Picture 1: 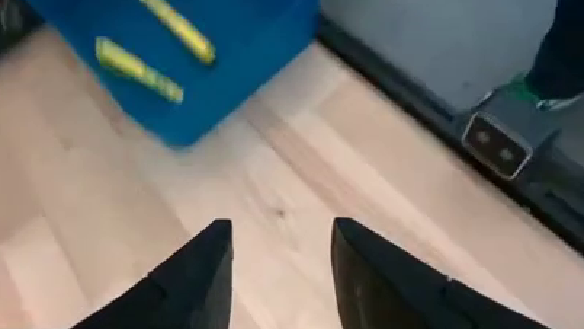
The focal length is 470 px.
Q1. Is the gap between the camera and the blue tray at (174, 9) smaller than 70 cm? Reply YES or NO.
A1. YES

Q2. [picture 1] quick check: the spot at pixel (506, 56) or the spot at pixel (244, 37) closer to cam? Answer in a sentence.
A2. When the spot at pixel (506, 56) and the spot at pixel (244, 37) are compared by distance to the camera, the closer is the spot at pixel (244, 37).

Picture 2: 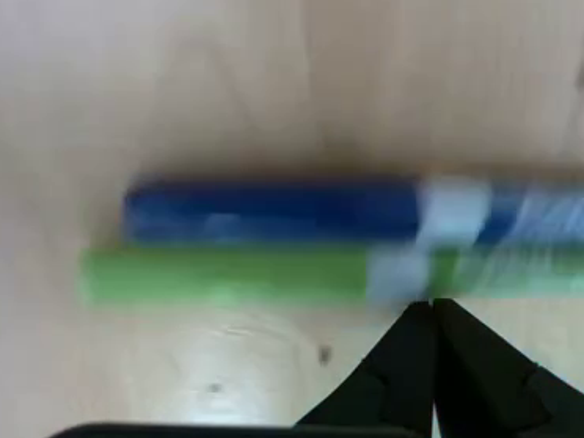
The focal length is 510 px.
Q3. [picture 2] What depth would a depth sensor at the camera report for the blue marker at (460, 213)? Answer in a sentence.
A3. The blue marker at (460, 213) has a depth from the camera of 8.8 cm.

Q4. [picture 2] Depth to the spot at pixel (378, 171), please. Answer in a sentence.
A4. The scene depth at the spot at pixel (378, 171) is 9.1 cm.

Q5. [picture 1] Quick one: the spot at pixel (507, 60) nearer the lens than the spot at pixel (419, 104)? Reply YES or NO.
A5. NO

